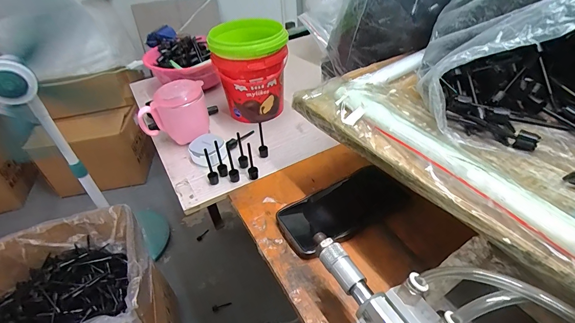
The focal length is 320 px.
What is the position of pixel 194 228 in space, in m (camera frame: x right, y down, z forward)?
(-0.401, 0.290, 1.359)

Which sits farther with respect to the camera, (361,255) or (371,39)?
(371,39)

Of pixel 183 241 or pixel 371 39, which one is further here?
pixel 183 241

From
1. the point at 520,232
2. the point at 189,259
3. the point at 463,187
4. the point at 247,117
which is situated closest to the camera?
the point at 520,232

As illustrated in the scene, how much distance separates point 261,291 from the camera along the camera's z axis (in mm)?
1080

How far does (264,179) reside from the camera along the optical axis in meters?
0.475

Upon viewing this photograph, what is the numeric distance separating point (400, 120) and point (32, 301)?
89.3 cm

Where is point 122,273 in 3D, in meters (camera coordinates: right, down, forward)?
(-0.421, 0.287, 0.804)

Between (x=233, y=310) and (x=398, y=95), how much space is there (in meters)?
0.957

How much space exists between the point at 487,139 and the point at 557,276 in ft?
0.448

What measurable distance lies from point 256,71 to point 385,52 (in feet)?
0.671

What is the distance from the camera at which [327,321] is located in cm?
31.1

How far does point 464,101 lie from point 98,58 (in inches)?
59.35

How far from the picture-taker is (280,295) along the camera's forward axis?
1.059 meters

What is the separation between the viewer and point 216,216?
1.242 m

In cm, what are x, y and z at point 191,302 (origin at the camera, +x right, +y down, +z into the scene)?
(-33.1, 48.8, 108.8)

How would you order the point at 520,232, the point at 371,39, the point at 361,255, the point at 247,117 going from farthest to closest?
the point at 247,117, the point at 371,39, the point at 361,255, the point at 520,232

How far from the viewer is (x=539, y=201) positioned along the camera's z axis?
0.214m

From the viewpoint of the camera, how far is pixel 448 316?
20.5 centimetres

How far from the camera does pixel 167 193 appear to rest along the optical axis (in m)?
1.497

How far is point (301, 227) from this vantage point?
0.373 metres

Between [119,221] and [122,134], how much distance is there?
0.695 m

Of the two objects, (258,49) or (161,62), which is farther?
(161,62)
